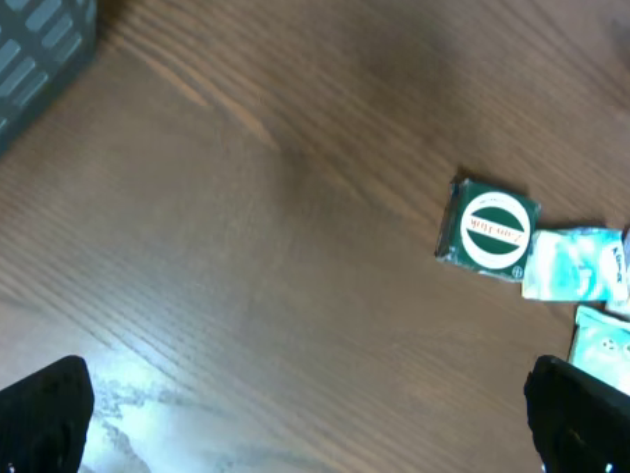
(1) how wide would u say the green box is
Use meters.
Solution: 0.064 meters
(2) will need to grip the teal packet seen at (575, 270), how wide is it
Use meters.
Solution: 0.053 meters
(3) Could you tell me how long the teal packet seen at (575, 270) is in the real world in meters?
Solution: 0.077 meters
